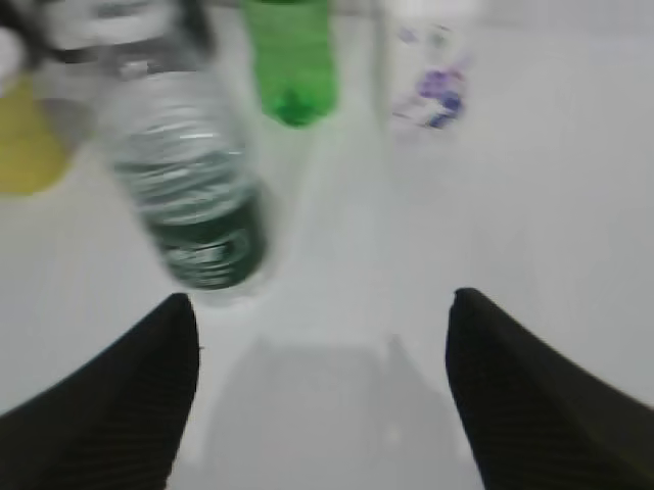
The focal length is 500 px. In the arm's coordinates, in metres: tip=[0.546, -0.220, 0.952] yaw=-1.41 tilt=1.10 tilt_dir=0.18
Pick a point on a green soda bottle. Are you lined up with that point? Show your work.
Green soda bottle: pixel (289, 30)
Where the gripper would land if lowered vertically: (333, 455)
Offset right in the picture ≈ -0.019 m
Offset up in the picture ≈ 0.217 m
Picture right, in the arm's axes = (cos(yaw), sin(yaw)) = (cos(-1.41), sin(-1.41)) = (0.160, -0.987)
Picture up, in the arm's axes = (-sin(yaw), cos(yaw)) = (0.987, 0.160)
Move = offset right * picture right + offset up * picture up = -0.019 * (0.160, -0.987) + 0.217 * (0.987, 0.160) = (0.211, 0.053) m
New position = tip + move = (0.546, -0.220) + (0.211, 0.053) = (0.757, -0.167) m
Distance to move = sqrt(0.211^2 + 0.053^2) = 0.218 m
Lined up (within 0.02 m)? 0.218 >= 0.02, so no
